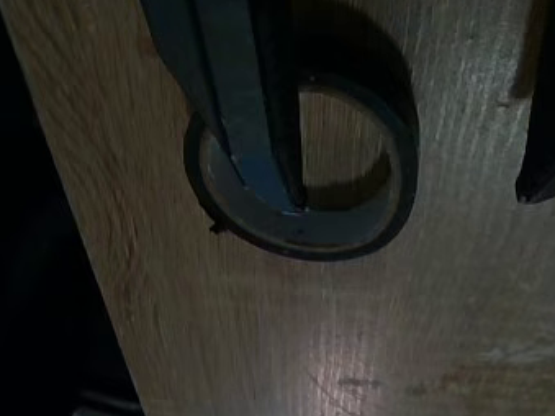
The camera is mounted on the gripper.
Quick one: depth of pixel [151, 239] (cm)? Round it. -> 17 centimetres
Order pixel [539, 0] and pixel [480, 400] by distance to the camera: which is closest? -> Pixel [539, 0]
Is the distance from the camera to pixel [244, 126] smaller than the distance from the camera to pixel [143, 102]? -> Yes
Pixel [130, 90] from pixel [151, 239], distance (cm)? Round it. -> 4 centimetres
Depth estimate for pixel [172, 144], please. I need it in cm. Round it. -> 15 centimetres
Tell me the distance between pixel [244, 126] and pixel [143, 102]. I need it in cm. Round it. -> 5 centimetres
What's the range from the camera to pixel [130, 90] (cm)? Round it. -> 14 centimetres
